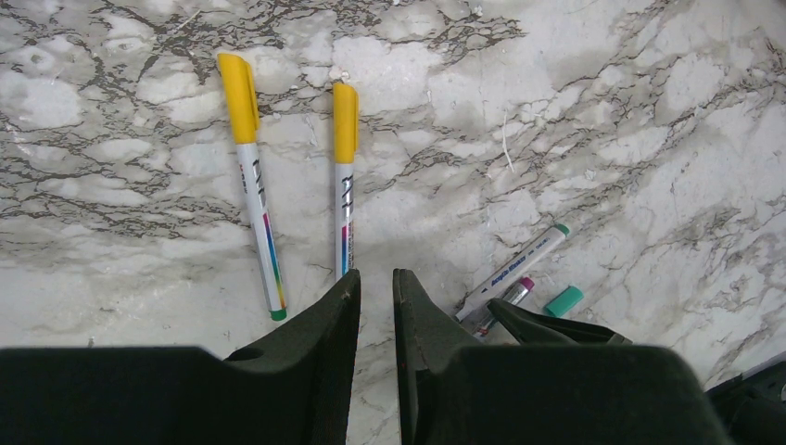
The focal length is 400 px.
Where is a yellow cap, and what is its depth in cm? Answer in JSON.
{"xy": [233, 67], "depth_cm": 18.8}
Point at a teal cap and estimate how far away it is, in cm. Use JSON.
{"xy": [571, 296], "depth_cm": 31.7}
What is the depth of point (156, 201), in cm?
19.9
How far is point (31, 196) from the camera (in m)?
0.180
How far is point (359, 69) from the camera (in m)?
0.221
